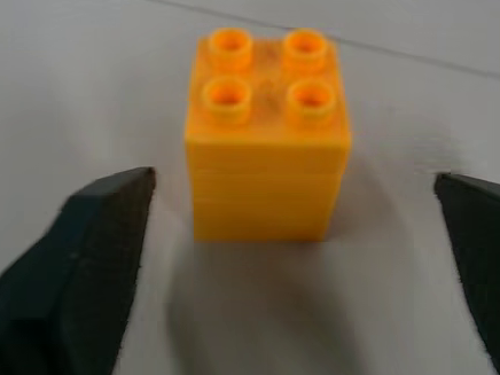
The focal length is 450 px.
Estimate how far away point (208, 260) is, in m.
0.113
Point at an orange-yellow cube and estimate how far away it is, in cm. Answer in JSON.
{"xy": [268, 139], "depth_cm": 9.0}
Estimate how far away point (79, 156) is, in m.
0.129
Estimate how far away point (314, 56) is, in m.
0.098
